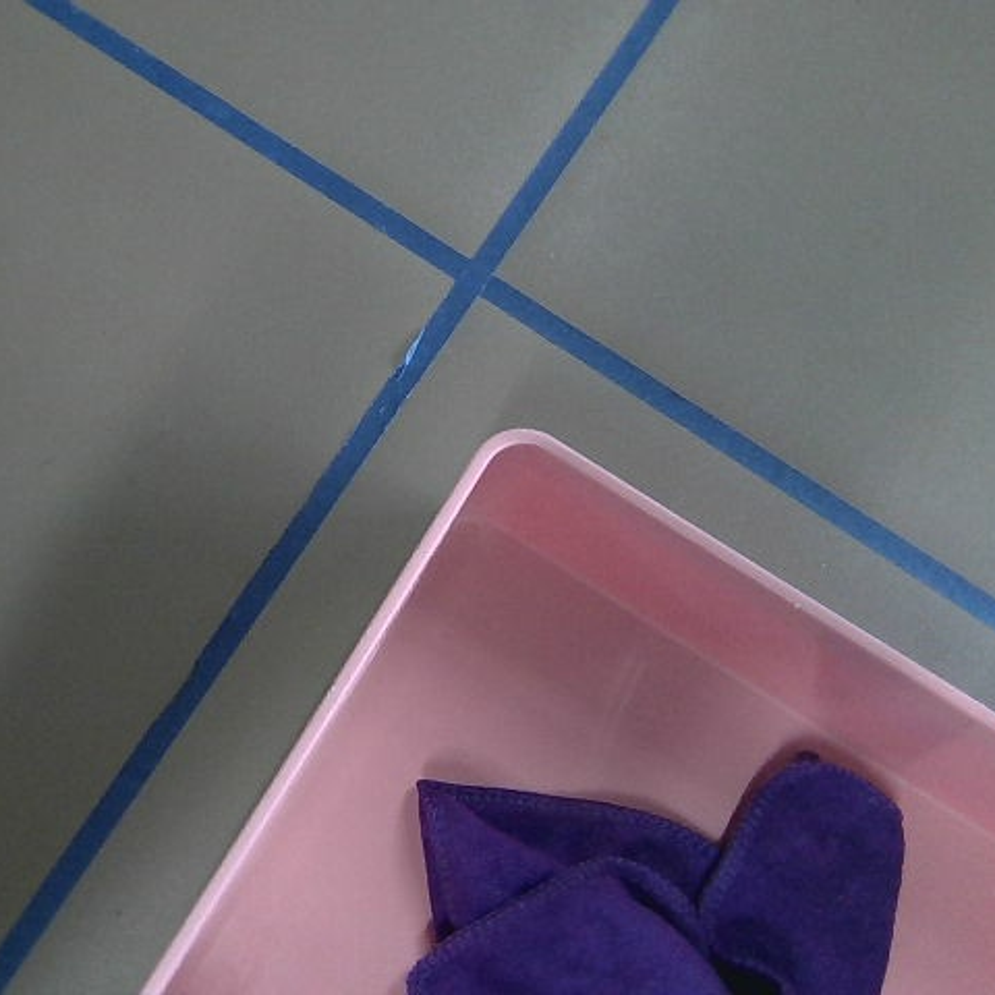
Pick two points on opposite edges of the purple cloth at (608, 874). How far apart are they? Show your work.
Real span ~ 16.9 cm
Endpoints: (428, 874), (898, 874)
Apparent span = 898 - 428 = 470 px
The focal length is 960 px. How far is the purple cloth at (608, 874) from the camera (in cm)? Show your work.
Distance = focal length * real span / apparent span = 960 * 16.9 / 470 = 34.5 cm
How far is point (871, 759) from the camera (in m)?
0.353
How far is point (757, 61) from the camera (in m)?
0.392
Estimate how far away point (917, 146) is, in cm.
38.9
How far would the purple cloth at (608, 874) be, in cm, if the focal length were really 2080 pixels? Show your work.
Distance = focal length * real span / apparent span = 2080 * 16.9 / 470 = 74.8 cm
